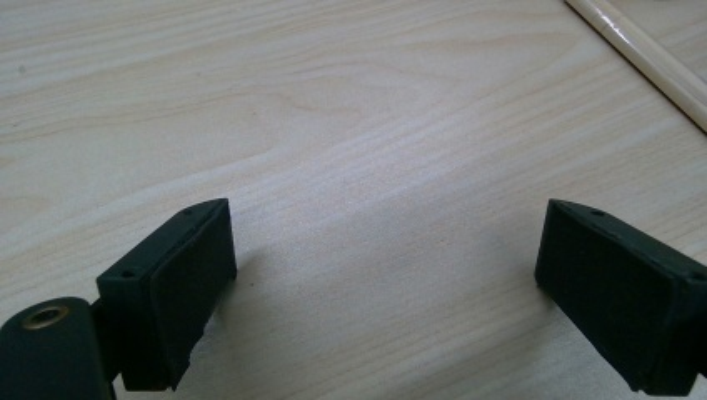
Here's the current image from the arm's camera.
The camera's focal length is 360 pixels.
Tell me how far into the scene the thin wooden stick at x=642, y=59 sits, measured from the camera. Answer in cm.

13.8

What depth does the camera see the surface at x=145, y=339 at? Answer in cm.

6.1

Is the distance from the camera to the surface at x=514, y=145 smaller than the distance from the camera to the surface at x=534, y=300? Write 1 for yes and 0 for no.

0

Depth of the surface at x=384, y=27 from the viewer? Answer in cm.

15.0

